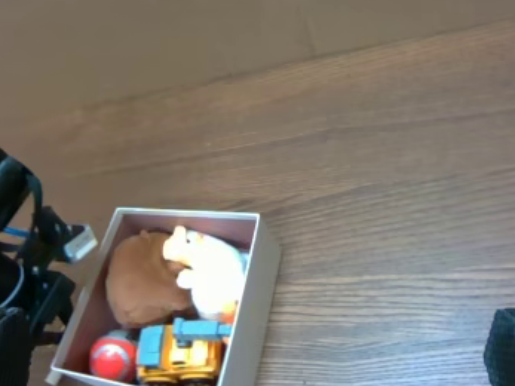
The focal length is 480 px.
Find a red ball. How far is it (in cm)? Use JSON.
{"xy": [115, 349], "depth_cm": 51.5}
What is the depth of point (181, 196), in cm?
69.3
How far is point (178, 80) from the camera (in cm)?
83.3
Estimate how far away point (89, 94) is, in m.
0.87
